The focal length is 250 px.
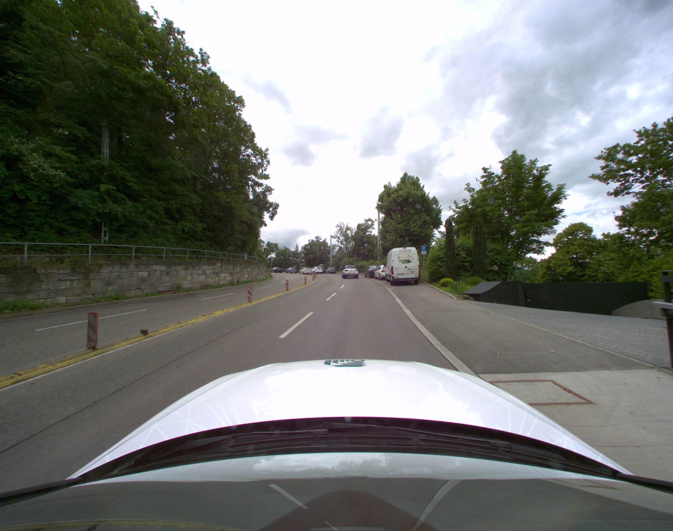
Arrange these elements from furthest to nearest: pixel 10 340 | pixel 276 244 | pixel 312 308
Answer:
1. pixel 276 244
2. pixel 312 308
3. pixel 10 340

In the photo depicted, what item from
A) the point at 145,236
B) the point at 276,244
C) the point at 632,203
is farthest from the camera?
the point at 276,244

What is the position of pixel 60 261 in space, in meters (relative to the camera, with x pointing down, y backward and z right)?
(-0.10, -9.89, -11.01)

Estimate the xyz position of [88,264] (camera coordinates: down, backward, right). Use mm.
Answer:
(36, -12027, -12063)

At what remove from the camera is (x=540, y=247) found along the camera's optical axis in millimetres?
15332

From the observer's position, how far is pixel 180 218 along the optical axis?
18416 mm

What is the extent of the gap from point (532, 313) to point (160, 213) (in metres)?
19.2

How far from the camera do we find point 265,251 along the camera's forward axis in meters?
51.9

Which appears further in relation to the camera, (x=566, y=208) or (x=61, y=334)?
(x=566, y=208)

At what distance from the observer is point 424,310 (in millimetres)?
8201

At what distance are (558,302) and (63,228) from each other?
25.5 meters

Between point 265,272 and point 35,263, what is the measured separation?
995 inches

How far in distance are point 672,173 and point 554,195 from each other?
946 centimetres

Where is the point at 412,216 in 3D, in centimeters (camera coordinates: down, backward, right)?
(-632, -3356, 957)

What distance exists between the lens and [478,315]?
23.3 ft

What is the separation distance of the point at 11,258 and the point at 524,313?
18.0 m

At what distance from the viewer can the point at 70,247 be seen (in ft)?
37.5

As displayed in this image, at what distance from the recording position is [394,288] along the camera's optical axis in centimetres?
1534

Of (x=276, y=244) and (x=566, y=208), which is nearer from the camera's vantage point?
(x=566, y=208)

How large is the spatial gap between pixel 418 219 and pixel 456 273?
20347mm

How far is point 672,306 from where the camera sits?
315cm

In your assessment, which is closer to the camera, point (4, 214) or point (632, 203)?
point (4, 214)

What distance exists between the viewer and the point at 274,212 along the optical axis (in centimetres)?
3170
